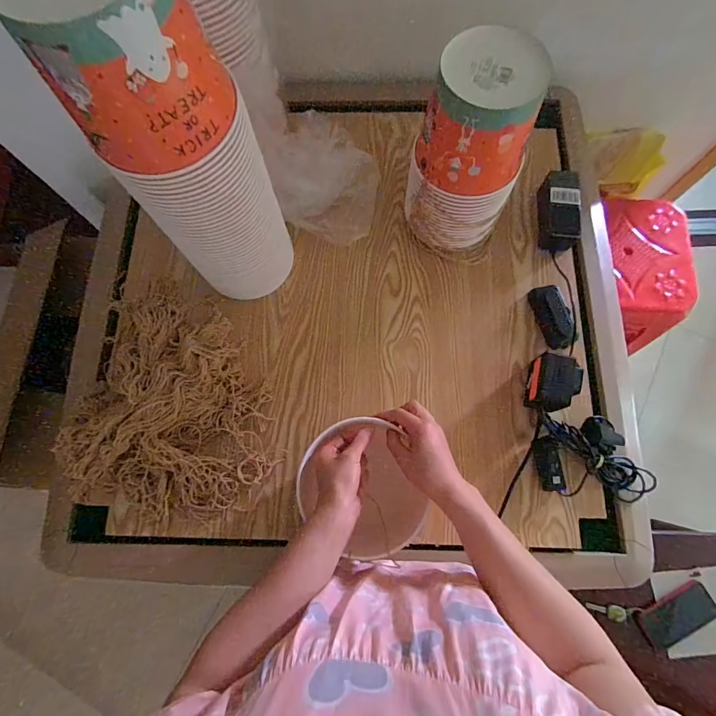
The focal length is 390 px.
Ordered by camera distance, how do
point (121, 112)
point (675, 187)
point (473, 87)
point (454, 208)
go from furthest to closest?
point (675, 187)
point (454, 208)
point (473, 87)
point (121, 112)

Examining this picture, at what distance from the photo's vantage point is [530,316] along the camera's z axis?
2.137 feet

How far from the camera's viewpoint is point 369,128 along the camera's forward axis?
2.419ft

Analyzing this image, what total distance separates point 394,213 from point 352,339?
0.814 feet

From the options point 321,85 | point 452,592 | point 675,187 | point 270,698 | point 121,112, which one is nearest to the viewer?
point 270,698

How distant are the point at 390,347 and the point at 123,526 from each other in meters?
0.490

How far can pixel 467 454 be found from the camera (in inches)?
23.67

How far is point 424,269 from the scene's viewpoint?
0.678 meters

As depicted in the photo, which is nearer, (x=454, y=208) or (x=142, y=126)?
(x=142, y=126)

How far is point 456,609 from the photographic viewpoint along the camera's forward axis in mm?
341

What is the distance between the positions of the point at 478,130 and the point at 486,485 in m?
0.479

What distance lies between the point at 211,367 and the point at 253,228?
21.9cm

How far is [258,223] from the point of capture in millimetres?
561

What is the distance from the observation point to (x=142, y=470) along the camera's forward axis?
56.9 cm

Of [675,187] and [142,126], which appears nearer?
[142,126]

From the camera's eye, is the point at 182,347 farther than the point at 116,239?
No

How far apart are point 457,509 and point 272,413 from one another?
32.0 centimetres

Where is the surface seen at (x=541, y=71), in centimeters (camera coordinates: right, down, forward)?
(21.3, -33.3, 45.4)

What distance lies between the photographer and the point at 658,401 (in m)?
1.282

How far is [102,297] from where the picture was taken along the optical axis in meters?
0.667

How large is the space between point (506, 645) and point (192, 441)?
1.531ft

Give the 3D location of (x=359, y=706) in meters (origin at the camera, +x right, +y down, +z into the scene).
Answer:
(0.001, 0.228, 0.255)

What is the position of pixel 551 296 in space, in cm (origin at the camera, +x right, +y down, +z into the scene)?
(32.2, -10.3, 65.1)
